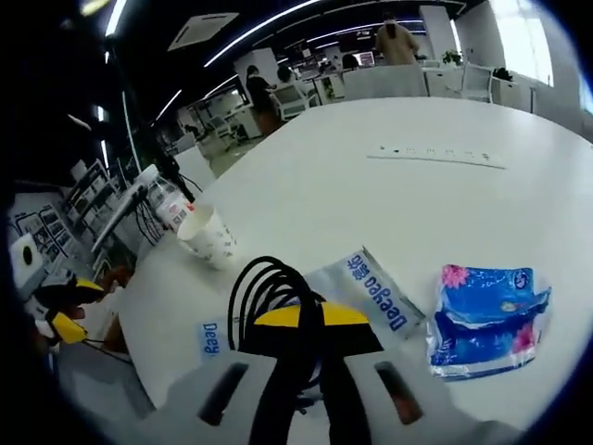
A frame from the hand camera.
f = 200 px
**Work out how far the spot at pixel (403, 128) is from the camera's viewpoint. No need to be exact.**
42 centimetres

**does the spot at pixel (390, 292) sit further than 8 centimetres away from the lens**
Yep

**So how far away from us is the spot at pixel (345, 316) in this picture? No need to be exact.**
9 centimetres

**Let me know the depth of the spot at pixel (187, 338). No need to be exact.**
19 centimetres

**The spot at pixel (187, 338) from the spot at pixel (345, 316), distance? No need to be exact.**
23 centimetres

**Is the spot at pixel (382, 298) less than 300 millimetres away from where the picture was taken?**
Yep

